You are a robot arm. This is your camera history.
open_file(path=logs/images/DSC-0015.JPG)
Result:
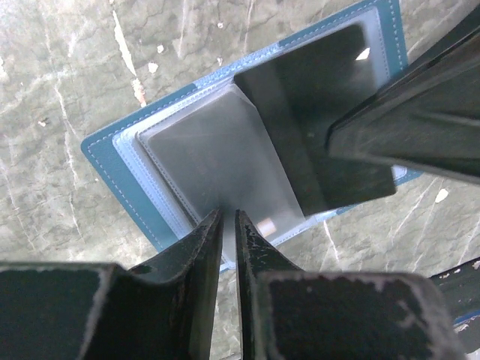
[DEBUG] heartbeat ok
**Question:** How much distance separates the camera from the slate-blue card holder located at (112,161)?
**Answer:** It's roughly 5.5 inches from the lens.

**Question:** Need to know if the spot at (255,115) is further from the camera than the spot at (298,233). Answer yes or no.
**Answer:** No

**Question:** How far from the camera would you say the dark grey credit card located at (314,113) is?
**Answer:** Close to 5.5 inches.

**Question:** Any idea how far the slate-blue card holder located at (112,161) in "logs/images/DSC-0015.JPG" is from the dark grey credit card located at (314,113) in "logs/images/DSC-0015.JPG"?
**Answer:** My estimate is 3.9 inches.

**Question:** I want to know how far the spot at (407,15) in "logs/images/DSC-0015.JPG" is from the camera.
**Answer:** I'd estimate 6.0 inches.

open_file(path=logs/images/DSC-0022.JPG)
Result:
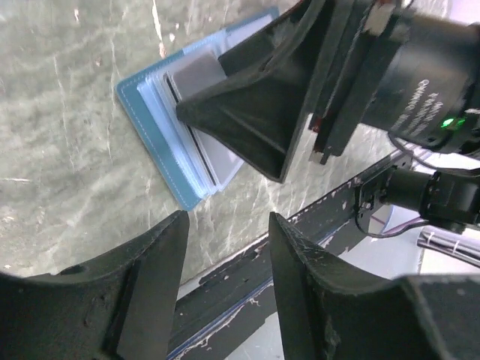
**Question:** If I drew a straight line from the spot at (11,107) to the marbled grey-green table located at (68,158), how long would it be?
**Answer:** Around 1.5 inches.

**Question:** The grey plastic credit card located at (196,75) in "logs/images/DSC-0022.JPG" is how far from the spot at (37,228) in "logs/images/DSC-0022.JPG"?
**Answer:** roughly 5.4 inches

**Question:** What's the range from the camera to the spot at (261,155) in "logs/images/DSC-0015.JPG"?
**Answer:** I'd estimate 5.8 inches.

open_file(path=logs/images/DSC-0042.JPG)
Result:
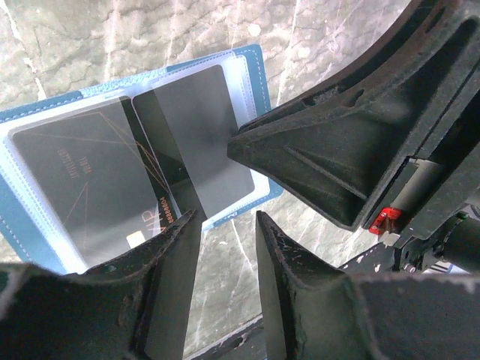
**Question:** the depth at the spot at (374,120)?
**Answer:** I'd estimate 4.5 inches.

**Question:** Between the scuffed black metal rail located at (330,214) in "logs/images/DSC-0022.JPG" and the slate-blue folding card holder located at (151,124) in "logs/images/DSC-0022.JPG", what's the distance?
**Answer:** Around 11.4 inches.

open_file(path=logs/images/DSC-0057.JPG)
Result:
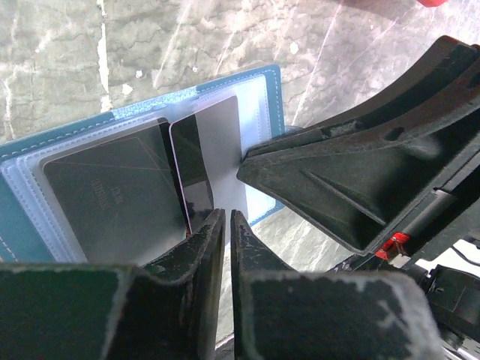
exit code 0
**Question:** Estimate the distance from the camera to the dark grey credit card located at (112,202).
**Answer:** Roughly 5.1 inches from the viewpoint.

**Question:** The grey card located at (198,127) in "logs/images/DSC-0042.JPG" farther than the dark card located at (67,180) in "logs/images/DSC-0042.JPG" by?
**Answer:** That's about 1.0 inches.

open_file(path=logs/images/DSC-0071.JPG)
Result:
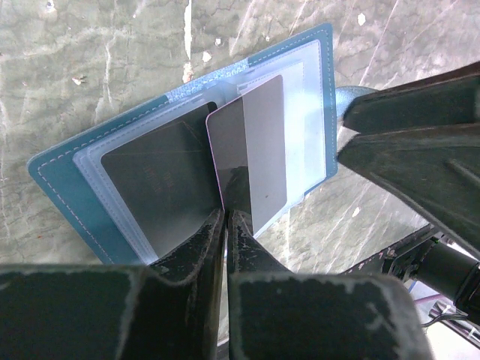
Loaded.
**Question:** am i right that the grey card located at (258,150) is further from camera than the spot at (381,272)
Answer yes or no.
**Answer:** No

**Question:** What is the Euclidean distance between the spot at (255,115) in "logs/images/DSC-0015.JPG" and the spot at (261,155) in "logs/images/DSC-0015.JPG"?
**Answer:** The distance is about 0.8 inches.

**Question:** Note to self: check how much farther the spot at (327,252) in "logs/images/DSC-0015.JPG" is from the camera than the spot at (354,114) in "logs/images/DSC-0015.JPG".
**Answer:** Around 2.7 inches deeper.

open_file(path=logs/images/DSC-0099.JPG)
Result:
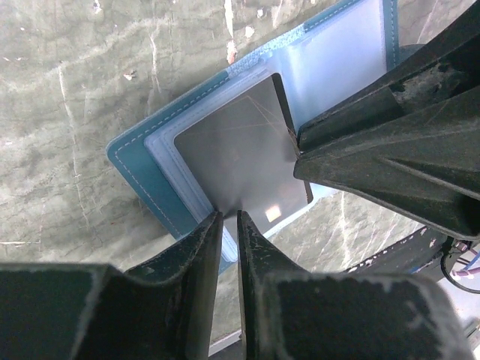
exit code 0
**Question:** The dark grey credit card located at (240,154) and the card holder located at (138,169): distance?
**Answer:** ~1.8 inches

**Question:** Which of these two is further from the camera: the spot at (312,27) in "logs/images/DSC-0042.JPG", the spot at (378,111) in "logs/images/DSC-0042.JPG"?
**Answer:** The spot at (312,27) in "logs/images/DSC-0042.JPG" is deeper.

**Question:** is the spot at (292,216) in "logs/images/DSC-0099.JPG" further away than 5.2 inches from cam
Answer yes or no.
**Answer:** Yes

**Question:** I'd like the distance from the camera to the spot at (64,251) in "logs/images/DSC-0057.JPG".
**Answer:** Close to 4.9 inches.

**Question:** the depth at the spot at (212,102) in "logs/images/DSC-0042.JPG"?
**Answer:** I'd estimate 6.8 inches.

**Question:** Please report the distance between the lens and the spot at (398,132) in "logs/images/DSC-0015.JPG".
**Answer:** Looks like 4.8 inches.

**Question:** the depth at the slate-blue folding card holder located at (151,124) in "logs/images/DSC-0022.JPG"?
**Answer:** Looks like 7.6 inches.

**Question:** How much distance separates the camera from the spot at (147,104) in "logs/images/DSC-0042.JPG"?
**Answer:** It's 6.1 inches away.

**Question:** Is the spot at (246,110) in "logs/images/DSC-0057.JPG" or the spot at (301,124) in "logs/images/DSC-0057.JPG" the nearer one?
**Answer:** The spot at (246,110) in "logs/images/DSC-0057.JPG" is nearer.

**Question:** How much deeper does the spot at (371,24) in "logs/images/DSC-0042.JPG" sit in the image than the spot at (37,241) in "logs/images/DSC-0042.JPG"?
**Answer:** By about 2.5 inches.

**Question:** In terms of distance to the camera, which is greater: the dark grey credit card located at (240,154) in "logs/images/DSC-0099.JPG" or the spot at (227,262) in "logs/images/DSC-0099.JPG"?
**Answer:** My answer is the spot at (227,262) in "logs/images/DSC-0099.JPG".

